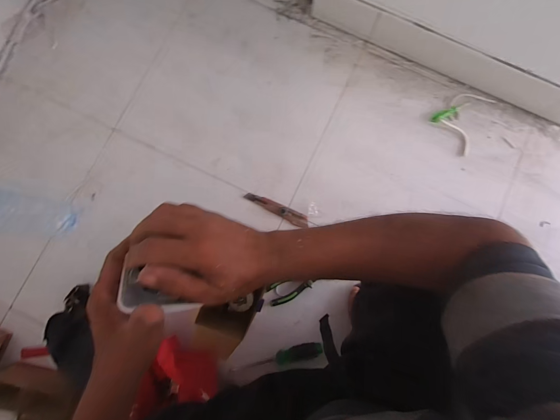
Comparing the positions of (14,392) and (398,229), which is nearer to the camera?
(398,229)

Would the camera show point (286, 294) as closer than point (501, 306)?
No

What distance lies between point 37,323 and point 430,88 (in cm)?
117.7

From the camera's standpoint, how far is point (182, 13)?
78.5 cm

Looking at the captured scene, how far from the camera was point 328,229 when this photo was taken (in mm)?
291

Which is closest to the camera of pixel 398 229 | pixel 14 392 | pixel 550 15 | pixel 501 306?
pixel 501 306

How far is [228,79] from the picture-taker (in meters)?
0.76

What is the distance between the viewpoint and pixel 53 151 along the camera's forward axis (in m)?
0.70

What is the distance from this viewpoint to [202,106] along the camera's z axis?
741 mm

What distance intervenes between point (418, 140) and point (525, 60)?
1.084ft

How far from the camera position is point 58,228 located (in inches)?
26.37

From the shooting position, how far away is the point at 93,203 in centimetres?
71.1

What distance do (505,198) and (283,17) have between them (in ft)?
2.51

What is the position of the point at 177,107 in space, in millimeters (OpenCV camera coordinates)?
(-264, -266, 732)

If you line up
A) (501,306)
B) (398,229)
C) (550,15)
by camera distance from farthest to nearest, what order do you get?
(550,15) > (398,229) > (501,306)

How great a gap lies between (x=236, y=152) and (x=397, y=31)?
0.52 m

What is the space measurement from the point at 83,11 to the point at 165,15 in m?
0.23

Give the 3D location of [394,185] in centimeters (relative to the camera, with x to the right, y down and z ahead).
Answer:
(29.9, -6.4, 74.1)

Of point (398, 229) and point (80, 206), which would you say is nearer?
point (398, 229)

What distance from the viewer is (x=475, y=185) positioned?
2.387 ft

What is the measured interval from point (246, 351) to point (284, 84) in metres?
0.68

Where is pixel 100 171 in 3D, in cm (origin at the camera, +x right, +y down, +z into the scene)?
(-45.4, -9.7, 71.9)

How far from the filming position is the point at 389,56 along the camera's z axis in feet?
2.51
